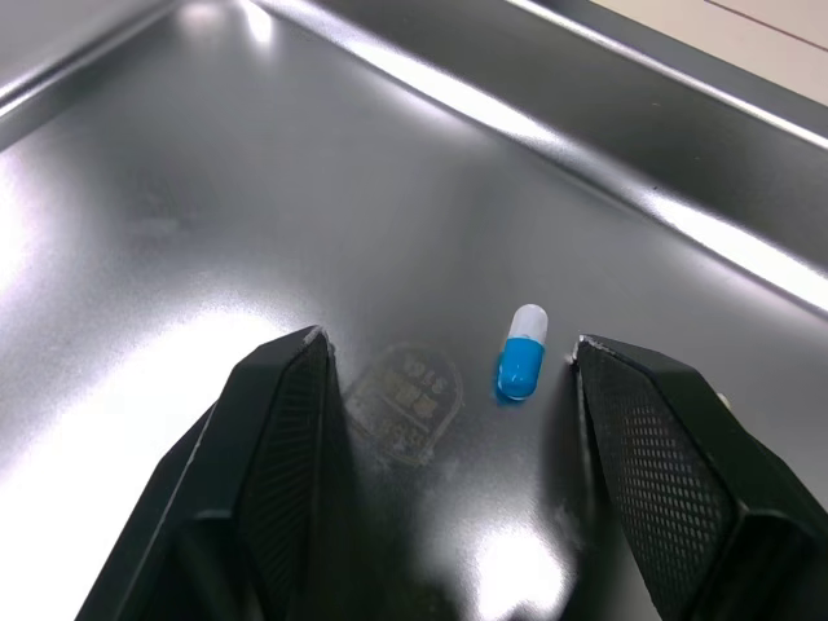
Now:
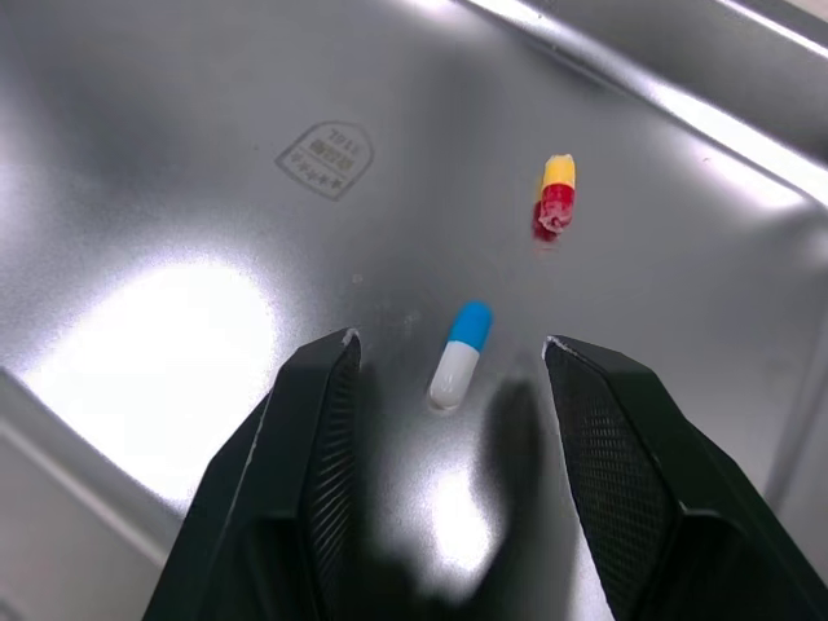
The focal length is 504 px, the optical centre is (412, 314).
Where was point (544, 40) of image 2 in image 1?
[653, 216]
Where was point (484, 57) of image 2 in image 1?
[582, 243]
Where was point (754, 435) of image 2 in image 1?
out of view
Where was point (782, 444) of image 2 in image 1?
out of view
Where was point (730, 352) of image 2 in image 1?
out of view
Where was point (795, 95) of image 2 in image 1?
out of view
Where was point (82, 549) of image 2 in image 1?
out of view
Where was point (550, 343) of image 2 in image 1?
on the gripper
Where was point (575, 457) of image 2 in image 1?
on the gripper
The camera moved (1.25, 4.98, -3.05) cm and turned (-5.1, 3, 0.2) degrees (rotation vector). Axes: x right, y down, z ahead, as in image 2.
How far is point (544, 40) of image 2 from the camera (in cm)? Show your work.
Match in image 1: (653, 216)
Lens distortion: small
Without the rotation = (653, 216) rotated by (5.1, -3, -0.2) degrees = (626, 171)
Disparity in y = 171 - 40 = 131 px
Pixels from centre = 171 - 314 = -143 px
Depth = (focal length · move down - pixels from centre · move ahead) / disparity = (504 · 4.98 - (-143) · (-3.05)) / 131 = (2509.92 - 436.15) / 131 = 2073.77 / 131 = 15.8 cm
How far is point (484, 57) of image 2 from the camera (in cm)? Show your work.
Match in image 1: (582, 243)
Lens distortion: small
Without the rotation = (582, 243) rotated by (5.1, -3, -0.2) degrees = (555, 198)
Disparity in y = 198 - 57 = 141 px
Pixels from centre = 198 - 314 = -116 px
Depth = (focal length · move down - pixels from centre · move ahead) / disparity = (504 · 4.98 - (-116) · (-3.05)) / 141 = (2509.92 - 353.8) / 141 = 2156.12 / 141 = 15.3 cm
